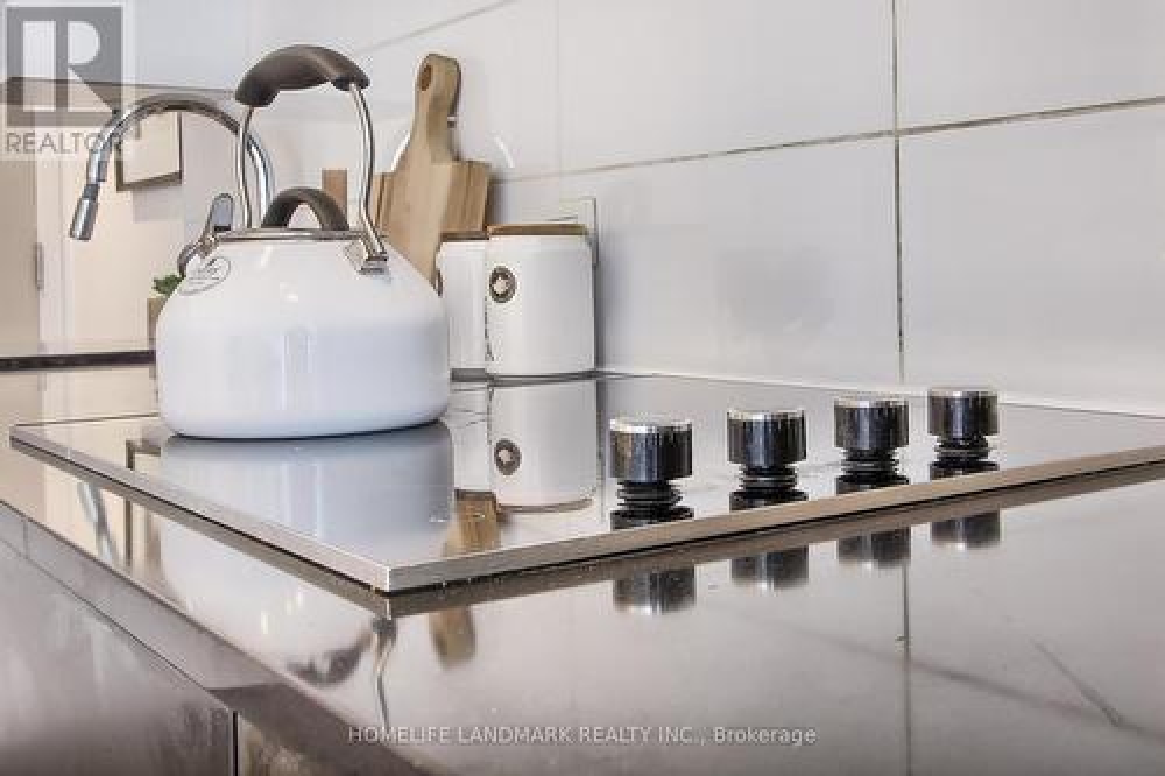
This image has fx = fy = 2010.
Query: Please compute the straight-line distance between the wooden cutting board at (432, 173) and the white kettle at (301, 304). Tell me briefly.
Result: Roughly 2.0 feet in a straight line.
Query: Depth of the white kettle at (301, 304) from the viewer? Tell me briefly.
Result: 4.2 feet, roughly.
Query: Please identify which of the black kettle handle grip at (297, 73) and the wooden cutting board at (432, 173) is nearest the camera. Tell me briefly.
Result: The closer one is the black kettle handle grip.
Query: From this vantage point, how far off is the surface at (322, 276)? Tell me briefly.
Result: Its depth is about 4.3 feet.
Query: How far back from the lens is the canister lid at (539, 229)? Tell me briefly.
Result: About 5.5 feet from the camera.
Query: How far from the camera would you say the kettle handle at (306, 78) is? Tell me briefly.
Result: 4.7 feet, roughly.
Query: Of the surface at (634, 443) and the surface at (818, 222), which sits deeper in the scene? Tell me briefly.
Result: It's the surface at (818, 222).
